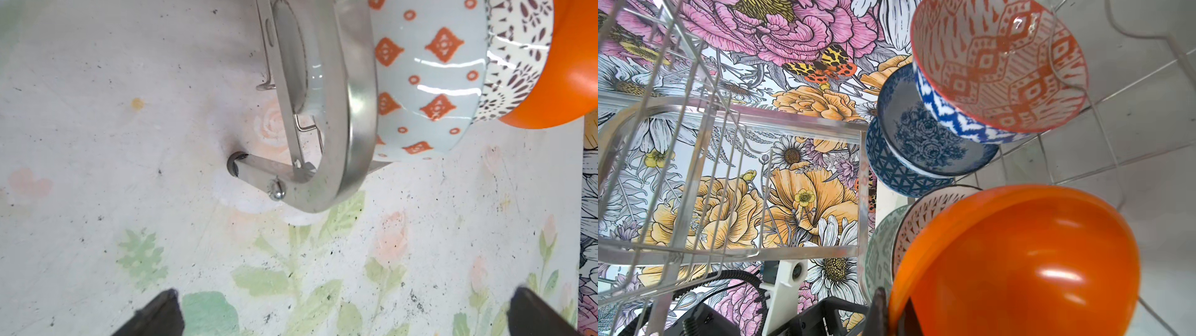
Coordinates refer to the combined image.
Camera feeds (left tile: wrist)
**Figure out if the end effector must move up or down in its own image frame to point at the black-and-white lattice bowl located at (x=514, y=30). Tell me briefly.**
Up from the camera's view.

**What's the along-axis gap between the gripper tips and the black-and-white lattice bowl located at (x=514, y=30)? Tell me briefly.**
8.7 cm from the fingertips.

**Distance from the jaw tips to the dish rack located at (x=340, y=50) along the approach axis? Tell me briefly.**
Around 2.6 cm forward.

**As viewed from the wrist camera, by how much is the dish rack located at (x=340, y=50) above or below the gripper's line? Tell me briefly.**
The dish rack located at (x=340, y=50) is 6.3 cm up.

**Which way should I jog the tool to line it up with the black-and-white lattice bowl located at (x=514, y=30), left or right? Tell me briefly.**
Right.

